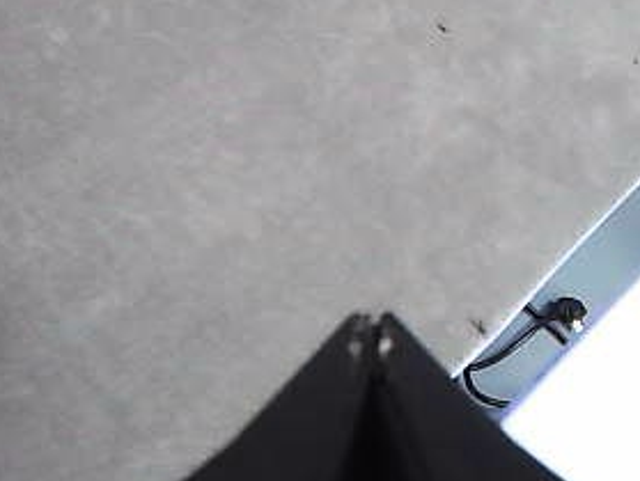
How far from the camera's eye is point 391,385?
0.361 ft

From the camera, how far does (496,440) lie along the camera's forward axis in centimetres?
9.7

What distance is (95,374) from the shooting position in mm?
402

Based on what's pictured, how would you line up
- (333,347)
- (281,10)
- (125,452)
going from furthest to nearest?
(281,10) > (125,452) > (333,347)

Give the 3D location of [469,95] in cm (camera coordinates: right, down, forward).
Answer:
(7.6, -7.4, 52.2)

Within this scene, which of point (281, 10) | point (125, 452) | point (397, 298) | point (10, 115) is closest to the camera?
point (125, 452)

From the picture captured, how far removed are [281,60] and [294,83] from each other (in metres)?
0.013

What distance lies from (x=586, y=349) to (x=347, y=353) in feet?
1.292

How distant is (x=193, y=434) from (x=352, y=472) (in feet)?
1.009

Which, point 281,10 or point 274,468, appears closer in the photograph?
point 274,468

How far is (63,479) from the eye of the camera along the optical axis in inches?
15.14

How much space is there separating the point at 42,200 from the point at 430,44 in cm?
21.4

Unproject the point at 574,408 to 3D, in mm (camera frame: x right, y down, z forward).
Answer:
(115, 76, 476)

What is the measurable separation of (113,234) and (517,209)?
0.197 m

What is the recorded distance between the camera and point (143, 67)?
1.500ft

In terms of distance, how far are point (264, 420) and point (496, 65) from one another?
1.502 feet

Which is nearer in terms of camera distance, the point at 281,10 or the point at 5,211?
the point at 5,211

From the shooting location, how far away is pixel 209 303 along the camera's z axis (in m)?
0.429

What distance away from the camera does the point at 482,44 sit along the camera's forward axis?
53.8 centimetres

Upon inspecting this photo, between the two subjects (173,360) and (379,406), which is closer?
(379,406)

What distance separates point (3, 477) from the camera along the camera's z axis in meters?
0.378

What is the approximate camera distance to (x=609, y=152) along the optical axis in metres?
0.542

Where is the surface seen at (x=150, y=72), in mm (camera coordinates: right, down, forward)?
(-75, -74, 458)
